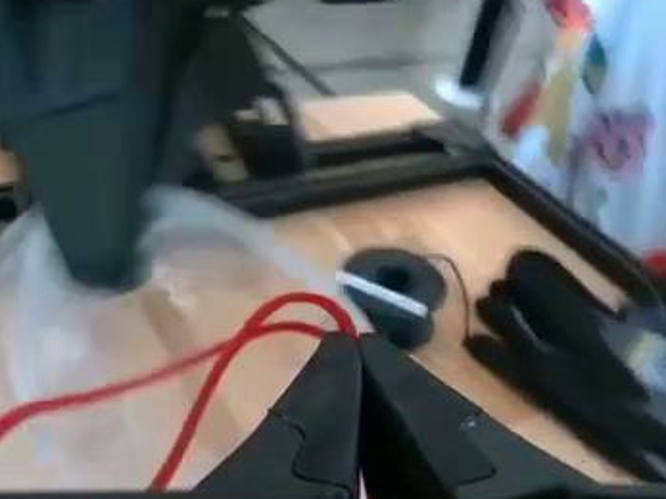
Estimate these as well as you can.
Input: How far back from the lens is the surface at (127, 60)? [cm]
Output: 12.0
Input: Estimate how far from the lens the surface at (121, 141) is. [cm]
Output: 11.6
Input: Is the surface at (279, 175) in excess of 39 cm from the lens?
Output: no
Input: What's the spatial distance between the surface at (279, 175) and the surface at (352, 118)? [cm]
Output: 43.7
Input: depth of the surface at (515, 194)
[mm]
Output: 566
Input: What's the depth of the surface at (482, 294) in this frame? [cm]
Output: 45.4
